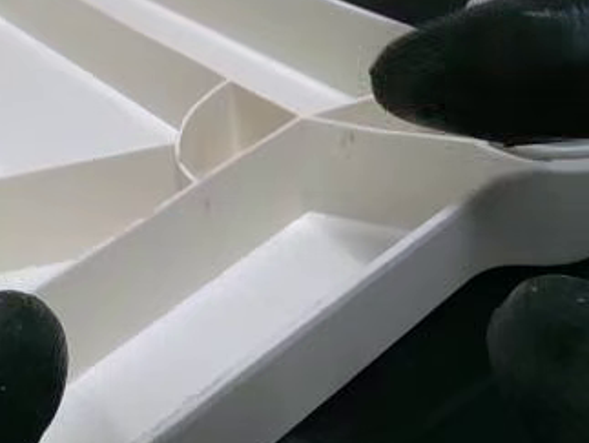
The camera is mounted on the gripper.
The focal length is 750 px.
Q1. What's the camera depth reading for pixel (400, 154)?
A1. approximately 18.3 centimeters

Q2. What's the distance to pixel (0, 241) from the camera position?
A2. approximately 18.5 centimeters

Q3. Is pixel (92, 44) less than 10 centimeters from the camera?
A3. no

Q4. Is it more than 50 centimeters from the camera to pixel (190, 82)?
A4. no

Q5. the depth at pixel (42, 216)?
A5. approximately 18.7 centimeters

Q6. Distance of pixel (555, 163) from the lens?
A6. approximately 17.2 centimeters

